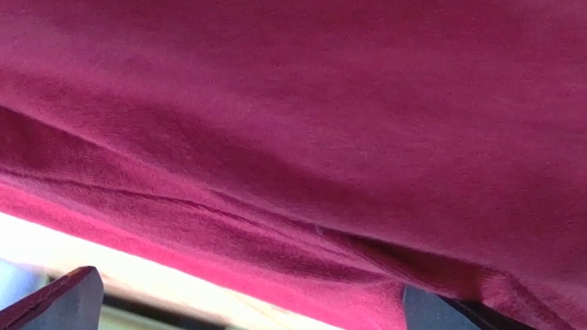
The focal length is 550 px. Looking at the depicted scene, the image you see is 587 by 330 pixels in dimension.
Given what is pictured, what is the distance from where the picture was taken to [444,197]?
10.8cm

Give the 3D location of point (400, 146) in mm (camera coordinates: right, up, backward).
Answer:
(19, 3, -101)

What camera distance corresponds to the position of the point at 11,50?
10.3cm

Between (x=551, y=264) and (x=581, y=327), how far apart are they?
26 mm

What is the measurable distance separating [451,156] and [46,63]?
0.078 meters

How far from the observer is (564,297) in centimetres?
11.8

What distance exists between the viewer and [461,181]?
104 mm

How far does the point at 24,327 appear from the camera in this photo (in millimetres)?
92

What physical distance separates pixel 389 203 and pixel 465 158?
0.019 meters

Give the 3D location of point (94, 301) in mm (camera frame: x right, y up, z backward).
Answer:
(-50, -34, -133)

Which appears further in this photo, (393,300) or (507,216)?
(393,300)

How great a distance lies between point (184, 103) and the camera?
0.105 m

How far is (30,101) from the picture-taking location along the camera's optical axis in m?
0.116

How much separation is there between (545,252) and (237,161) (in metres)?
0.064

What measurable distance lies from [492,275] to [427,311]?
0.056ft

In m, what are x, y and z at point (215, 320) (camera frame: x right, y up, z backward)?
(-0.064, -0.126, -0.432)

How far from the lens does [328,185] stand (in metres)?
0.112

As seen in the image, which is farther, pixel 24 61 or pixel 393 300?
pixel 393 300

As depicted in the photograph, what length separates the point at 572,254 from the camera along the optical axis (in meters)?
0.108

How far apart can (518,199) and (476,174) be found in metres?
0.010
